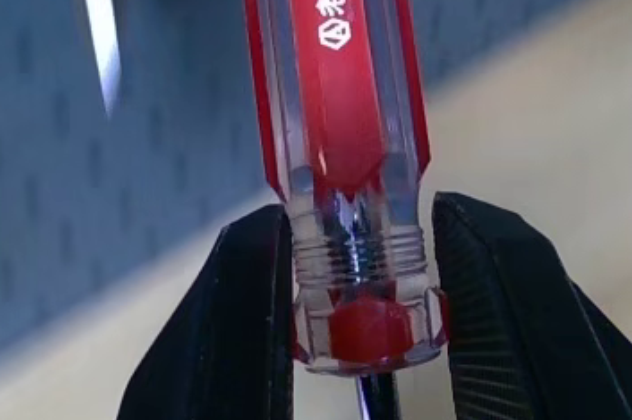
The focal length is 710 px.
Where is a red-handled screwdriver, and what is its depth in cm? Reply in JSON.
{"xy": [328, 70], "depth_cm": 9.4}
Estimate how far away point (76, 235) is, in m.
0.239
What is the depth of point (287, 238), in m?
0.096
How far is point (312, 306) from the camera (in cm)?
9.4
